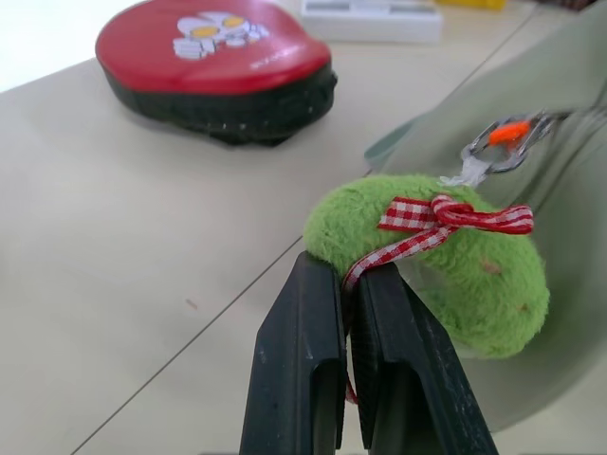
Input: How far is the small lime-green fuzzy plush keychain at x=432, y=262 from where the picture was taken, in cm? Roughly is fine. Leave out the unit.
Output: 9
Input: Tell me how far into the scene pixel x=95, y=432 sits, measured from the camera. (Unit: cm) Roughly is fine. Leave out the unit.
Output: 19
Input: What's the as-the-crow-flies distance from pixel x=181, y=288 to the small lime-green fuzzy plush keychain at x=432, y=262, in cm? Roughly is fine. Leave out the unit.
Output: 20
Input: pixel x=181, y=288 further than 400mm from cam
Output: nope
